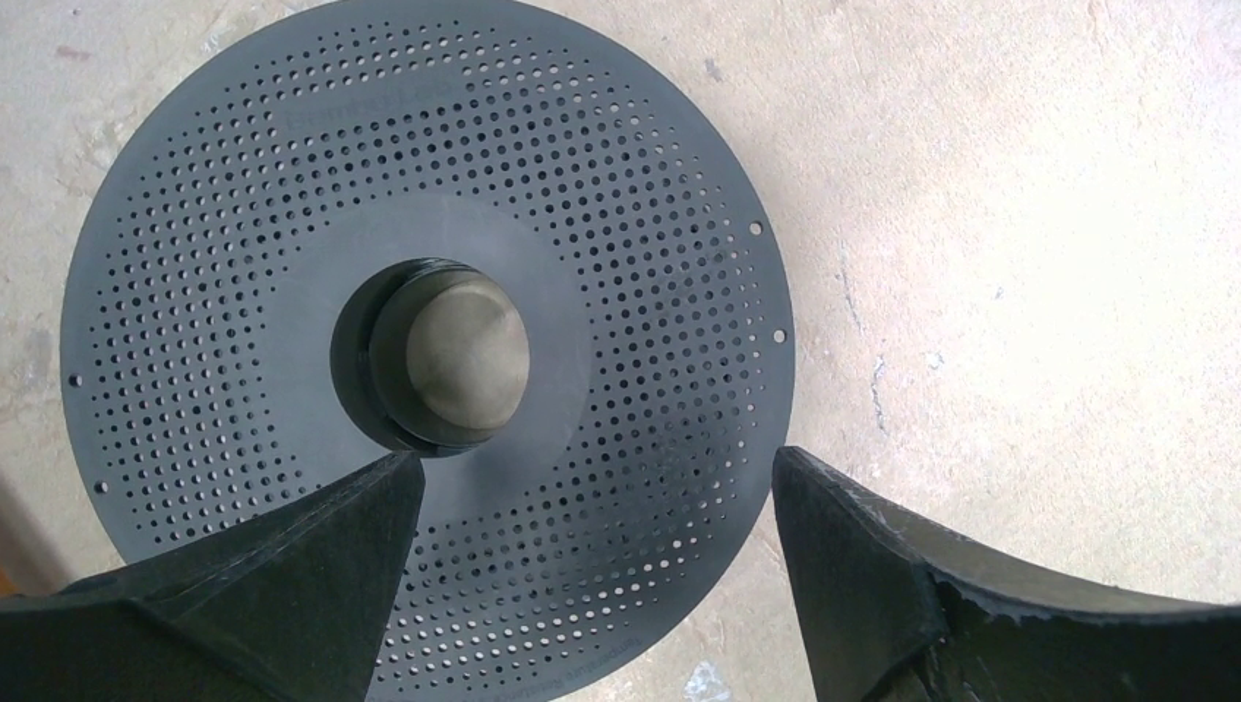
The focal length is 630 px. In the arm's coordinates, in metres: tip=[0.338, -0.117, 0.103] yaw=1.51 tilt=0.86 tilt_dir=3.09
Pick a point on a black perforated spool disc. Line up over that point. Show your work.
Black perforated spool disc: at (407, 130)
Spot straight below the gripper: (602, 451)
Error right in the image ≈ -0.052 m
Error up in the image ≈ 0.086 m
Image right, in the arm's axes = (cos(yaw), sin(yaw)) = (cos(1.51), sin(1.51)) = (0.061, 0.998)
Image up, in the arm's axes = (-sin(yaw), cos(yaw)) = (-0.998, 0.061)
Move = error right × image right + error up × image up = -0.052 × (0.061, 0.998) + 0.086 × (-0.998, 0.061) = (-0.089, -0.047) m
Goal = tip + move = (0.338, -0.117) + (-0.089, -0.047) = (0.249, -0.164) m
Length of the move = √((-0.089)² + (-0.047)²) = 0.101 m
Lined up already (within 0.02 m)? 0.101 ≥ 0.02, so no
